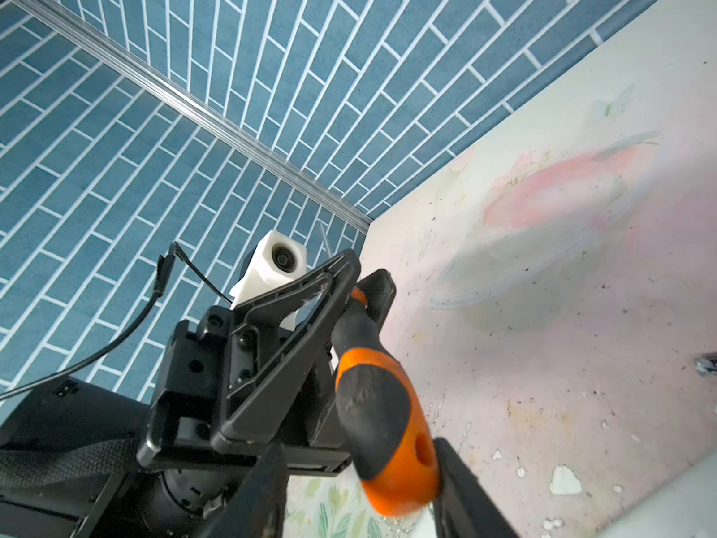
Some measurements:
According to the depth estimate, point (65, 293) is 507 mm from the camera.
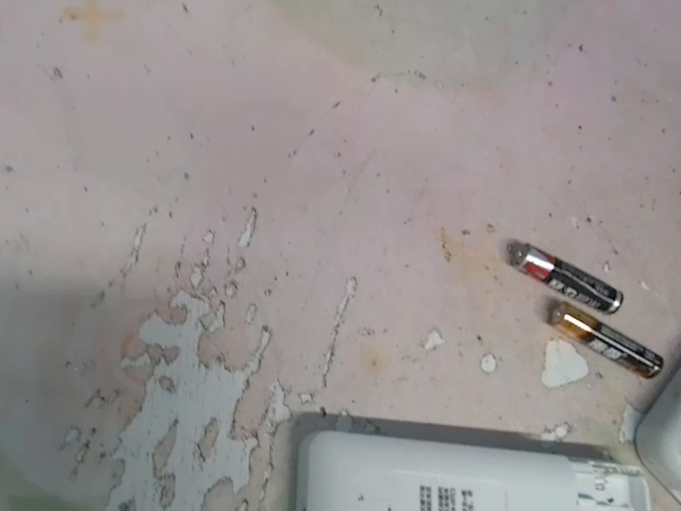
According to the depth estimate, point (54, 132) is 212 mm from the camera.
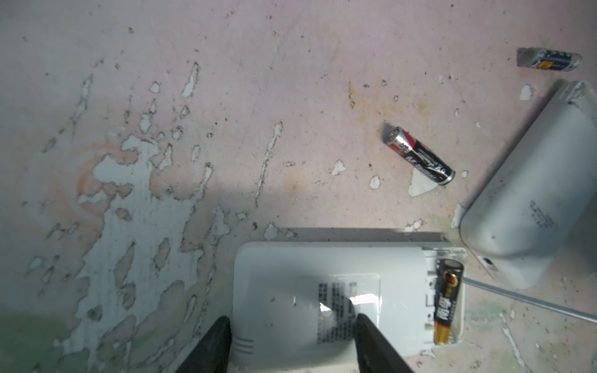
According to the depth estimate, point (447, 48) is 129 mm from the camera.
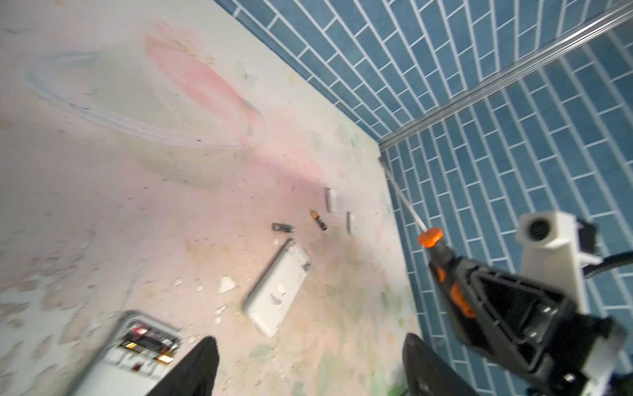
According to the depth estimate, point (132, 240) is 217 mm from the camera.
